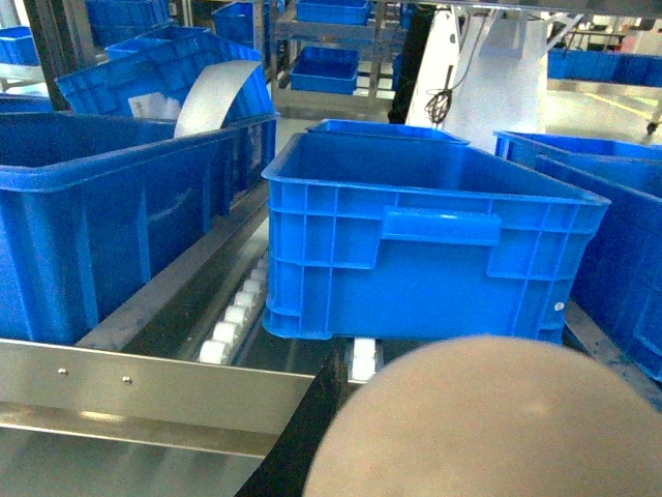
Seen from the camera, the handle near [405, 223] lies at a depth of 36 centimetres.
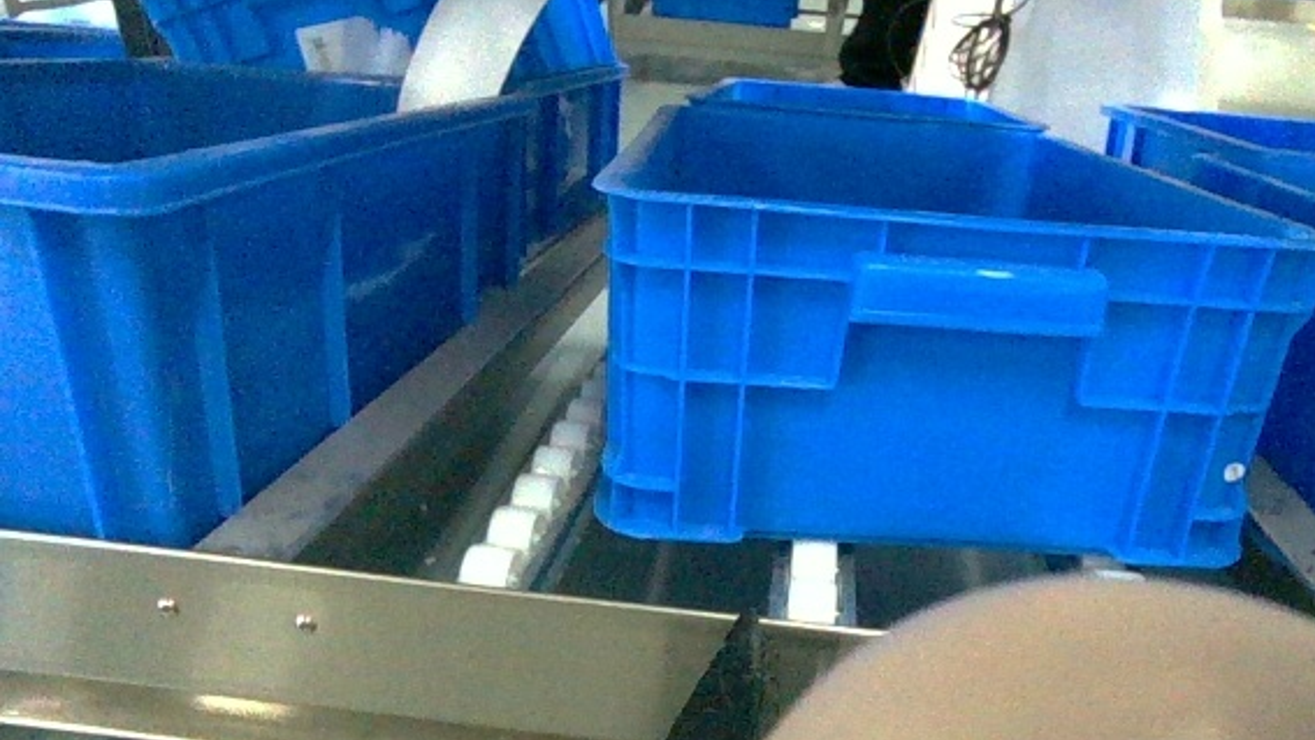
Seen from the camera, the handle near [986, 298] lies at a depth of 38 centimetres.
